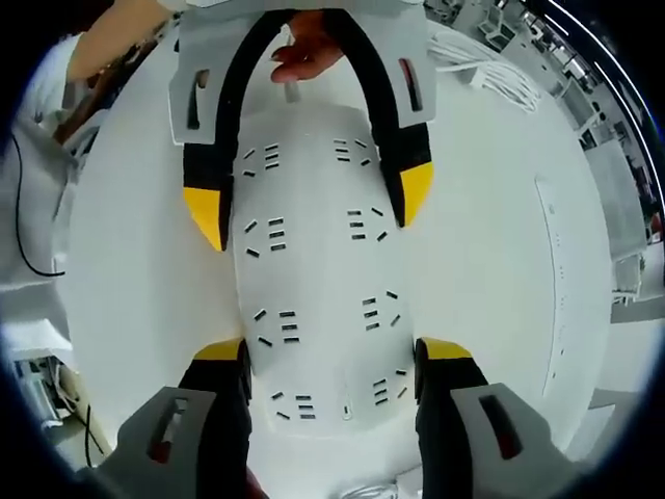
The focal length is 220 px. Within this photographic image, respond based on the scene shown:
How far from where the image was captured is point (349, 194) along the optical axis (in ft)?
0.366

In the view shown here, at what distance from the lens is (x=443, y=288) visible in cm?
14.0

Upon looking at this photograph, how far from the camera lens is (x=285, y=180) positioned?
109mm

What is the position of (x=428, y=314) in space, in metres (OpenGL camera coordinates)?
(0.066, -0.045, -0.136)

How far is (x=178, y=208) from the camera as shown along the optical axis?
12.9cm

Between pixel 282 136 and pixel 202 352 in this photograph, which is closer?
pixel 202 352

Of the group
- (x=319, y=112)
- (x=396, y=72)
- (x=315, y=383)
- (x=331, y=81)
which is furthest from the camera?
(x=331, y=81)

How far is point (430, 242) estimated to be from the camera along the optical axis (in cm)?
14.4

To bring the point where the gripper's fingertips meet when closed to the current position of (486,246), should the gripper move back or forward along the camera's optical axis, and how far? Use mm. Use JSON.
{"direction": "forward", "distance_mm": 22}

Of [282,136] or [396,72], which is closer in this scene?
[396,72]

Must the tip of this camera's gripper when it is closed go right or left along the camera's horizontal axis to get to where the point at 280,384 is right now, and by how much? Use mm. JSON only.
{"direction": "left", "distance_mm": 39}

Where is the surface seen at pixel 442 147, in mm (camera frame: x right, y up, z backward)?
(96, 90, -161)

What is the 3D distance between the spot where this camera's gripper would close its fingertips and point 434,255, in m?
0.081

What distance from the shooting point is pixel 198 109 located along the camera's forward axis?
0.065 m

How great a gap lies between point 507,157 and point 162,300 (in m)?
0.353

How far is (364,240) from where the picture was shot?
0.368ft

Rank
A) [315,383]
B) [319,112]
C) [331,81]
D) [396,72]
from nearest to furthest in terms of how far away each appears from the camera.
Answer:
[396,72]
[315,383]
[319,112]
[331,81]

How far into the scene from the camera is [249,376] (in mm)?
91

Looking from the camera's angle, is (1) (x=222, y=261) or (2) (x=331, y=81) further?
(2) (x=331, y=81)

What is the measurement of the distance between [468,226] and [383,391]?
135mm

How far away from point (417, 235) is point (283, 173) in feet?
0.316

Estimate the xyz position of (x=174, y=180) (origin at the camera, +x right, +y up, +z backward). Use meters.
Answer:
(-0.123, 0.053, -0.131)

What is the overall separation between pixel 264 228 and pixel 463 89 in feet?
0.955

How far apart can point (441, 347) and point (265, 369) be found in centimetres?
8.7

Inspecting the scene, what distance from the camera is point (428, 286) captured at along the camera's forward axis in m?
0.139

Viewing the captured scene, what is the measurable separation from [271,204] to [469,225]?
14.7 centimetres

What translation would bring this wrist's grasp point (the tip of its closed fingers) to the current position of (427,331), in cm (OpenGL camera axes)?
(5.4, -0.1, -0.6)
